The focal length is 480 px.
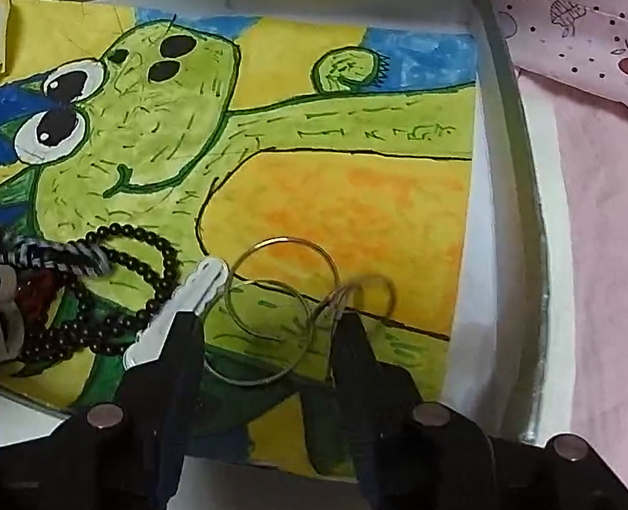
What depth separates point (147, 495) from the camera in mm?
67

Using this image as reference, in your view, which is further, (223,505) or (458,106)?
(458,106)

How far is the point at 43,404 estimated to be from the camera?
0.536ft

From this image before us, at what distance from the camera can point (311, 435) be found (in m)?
0.157

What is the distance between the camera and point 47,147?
23.5cm

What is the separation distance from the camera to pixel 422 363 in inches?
6.58

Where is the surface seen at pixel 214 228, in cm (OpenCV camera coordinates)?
(-4.3, -1.1, 20.3)

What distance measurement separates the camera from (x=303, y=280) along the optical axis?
0.188m

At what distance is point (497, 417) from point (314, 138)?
0.147m

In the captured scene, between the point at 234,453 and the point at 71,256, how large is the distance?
0.111m

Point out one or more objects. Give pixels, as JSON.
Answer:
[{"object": "wire rings", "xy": [283, 278]}]

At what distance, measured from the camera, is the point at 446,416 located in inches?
3.26

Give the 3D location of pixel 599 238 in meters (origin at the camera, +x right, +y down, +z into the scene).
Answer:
(0.130, -0.004, 0.188)

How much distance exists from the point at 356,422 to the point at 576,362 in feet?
0.401

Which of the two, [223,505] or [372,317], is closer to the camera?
[223,505]

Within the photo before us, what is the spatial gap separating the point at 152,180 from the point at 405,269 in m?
0.125

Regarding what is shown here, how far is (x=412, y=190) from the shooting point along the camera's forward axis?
20.4 centimetres
